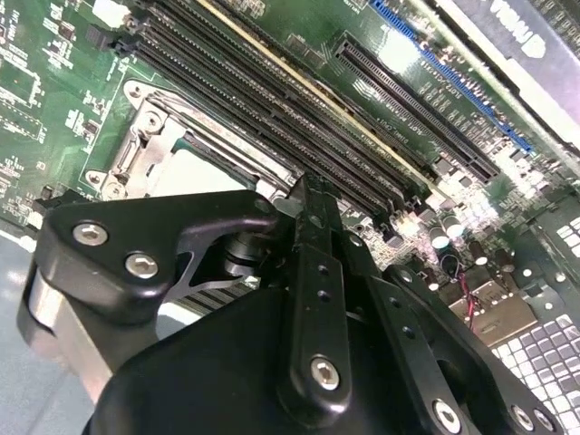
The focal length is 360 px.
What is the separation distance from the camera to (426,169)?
0.162 metres

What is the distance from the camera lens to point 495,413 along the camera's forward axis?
76mm

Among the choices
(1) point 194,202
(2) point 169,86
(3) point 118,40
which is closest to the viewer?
(1) point 194,202

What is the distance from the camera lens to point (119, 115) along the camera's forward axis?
0.162m

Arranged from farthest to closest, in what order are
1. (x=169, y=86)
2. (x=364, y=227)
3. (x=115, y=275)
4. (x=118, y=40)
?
(x=364, y=227)
(x=169, y=86)
(x=118, y=40)
(x=115, y=275)

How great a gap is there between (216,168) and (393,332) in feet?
0.374

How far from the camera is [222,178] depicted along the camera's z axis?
6.67 inches

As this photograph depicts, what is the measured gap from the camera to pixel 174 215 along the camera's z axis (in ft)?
0.284

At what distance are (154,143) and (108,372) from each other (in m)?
0.122

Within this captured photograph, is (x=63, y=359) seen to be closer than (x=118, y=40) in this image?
Yes

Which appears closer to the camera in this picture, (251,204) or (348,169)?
(251,204)

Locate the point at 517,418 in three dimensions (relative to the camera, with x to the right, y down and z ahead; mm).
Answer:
(48, 42, 74)

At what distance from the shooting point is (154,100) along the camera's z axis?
154 mm

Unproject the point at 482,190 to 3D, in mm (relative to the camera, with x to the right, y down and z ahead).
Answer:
(93, -12, 172)

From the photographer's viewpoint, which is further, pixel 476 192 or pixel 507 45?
pixel 476 192

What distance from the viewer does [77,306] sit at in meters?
0.067

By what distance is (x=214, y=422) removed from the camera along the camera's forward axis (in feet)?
0.176

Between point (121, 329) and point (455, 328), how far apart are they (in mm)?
85

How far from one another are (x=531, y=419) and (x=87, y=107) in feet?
0.623

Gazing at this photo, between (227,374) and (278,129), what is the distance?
0.385 ft

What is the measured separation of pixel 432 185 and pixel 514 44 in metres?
0.083

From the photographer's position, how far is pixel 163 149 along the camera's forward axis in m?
0.163

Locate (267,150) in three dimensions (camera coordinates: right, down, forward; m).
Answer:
(-0.009, -0.030, 0.166)
